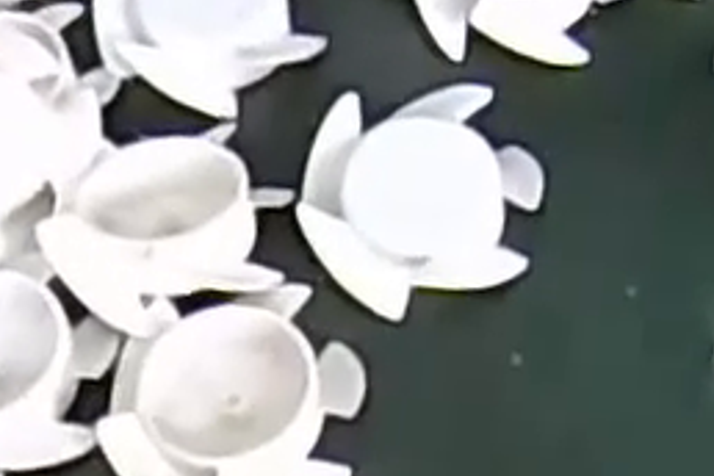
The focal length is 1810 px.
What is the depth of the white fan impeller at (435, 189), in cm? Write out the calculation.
Opposite edges: (295, 203), (541, 203)
Actual span: about 4.3 cm
Apparent span = 541 - 295 = 246 px
Distance from the camera = focal length * actual span / apparent span = 1810 * 4.3 / 246 = 31.6 cm
